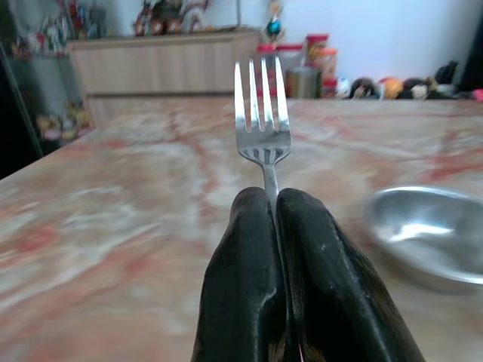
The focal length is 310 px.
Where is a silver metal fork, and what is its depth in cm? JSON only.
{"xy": [266, 146], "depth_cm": 12.7}
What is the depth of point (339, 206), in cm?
34.5
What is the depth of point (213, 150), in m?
0.515
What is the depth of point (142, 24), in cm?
98.4
